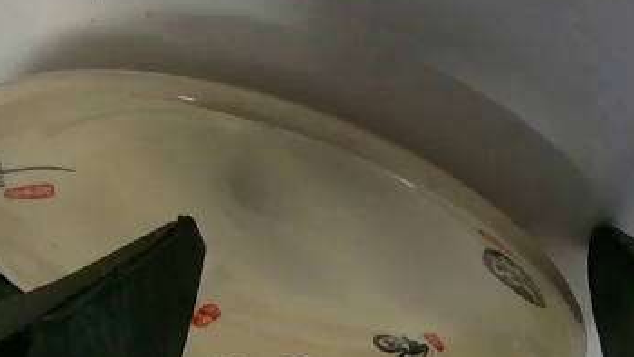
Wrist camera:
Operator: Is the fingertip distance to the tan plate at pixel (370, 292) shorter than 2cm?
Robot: no
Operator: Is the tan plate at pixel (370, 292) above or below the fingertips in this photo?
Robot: below
